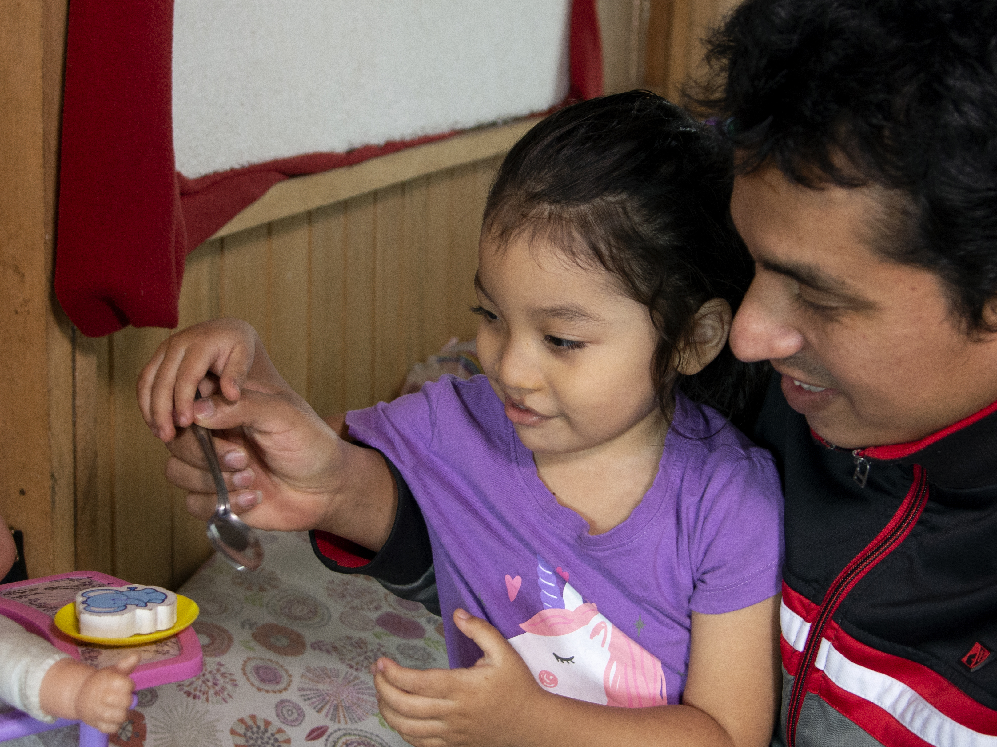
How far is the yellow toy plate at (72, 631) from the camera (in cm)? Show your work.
Edges: (54, 625), (199, 614)
True size ≈ 11.2 cm
Size in the image = √((199 − 54)² + (625 − 614)²) = 145 px
Focal length ≈ 1280 px
Distance = focal length × true size / size in the image = 1280 × 11.2 / 145 = 98.9 cm
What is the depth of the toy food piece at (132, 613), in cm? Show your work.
Edges: (77, 616), (177, 610)
True size ≈ 7.6 cm
Size in the image = √((177 − 77)² + (616 − 610)²) = 100 px
Distance = focal length × true size / size in the image = 1280 × 7.6 / 100 = 97.3 cm
